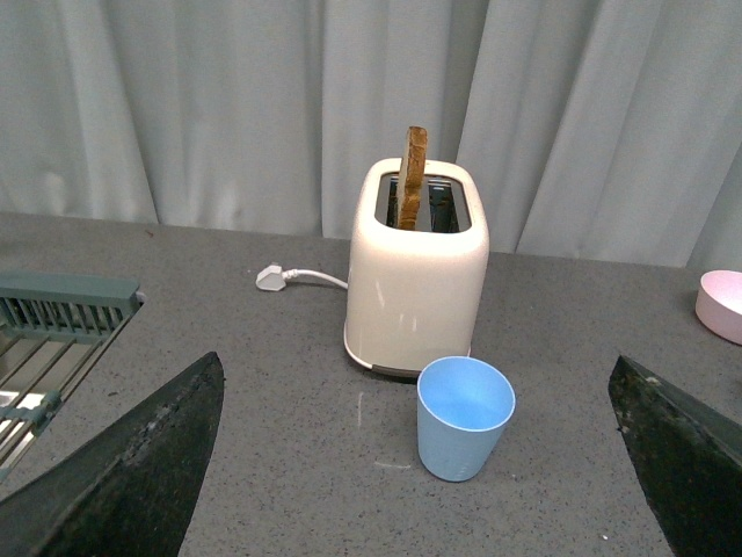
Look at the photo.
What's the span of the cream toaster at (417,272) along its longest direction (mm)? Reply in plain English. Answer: The maximum extent of the cream toaster at (417,272) is roughly 242 millimeters.
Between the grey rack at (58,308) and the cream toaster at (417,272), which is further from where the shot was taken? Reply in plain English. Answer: Between the cream toaster at (417,272) and the grey rack at (58,308), the greater distance from the camera belongs to the grey rack.
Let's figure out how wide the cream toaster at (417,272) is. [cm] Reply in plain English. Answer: The cream toaster at (417,272) measures 12.4 centimeters across.
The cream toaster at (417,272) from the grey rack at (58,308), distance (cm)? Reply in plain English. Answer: A string stretched from the cream toaster at (417,272) to the grey rack at (58,308) would measure 48.6 centimeters.
